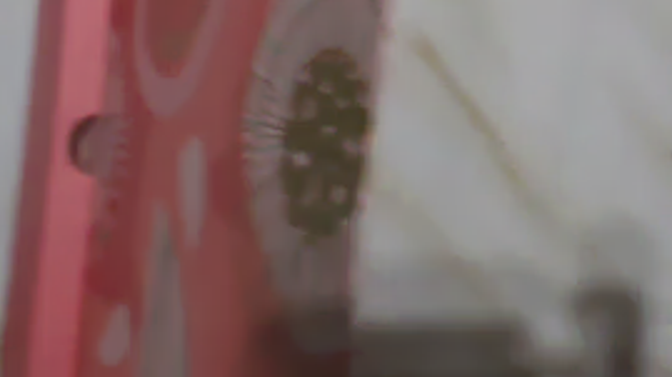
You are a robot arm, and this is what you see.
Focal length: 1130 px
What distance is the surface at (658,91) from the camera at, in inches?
17.4
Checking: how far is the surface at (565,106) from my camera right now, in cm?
44.0
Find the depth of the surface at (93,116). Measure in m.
0.402
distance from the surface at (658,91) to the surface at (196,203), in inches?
8.3
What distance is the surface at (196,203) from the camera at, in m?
0.320
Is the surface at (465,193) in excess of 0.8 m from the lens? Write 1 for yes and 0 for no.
0
